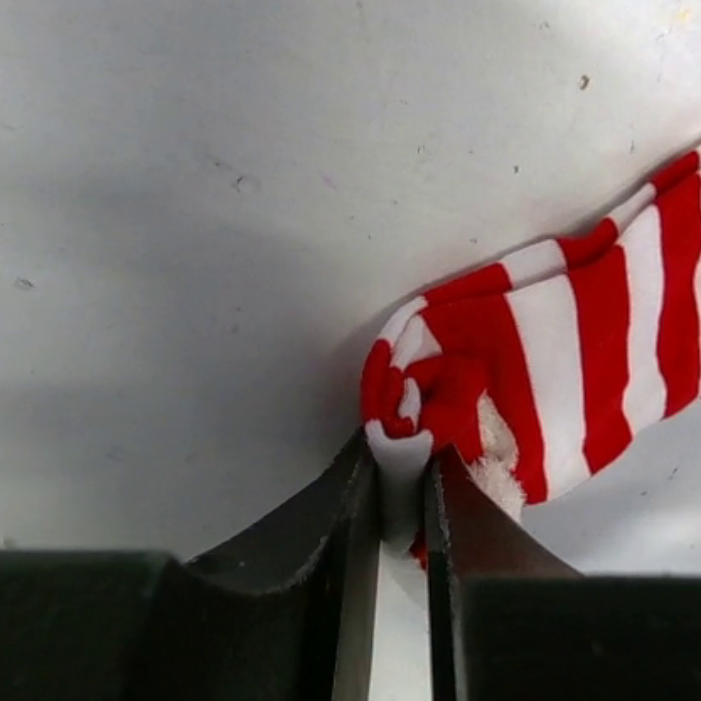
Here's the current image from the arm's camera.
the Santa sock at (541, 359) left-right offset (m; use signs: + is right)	0.03
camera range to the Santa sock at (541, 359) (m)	0.15
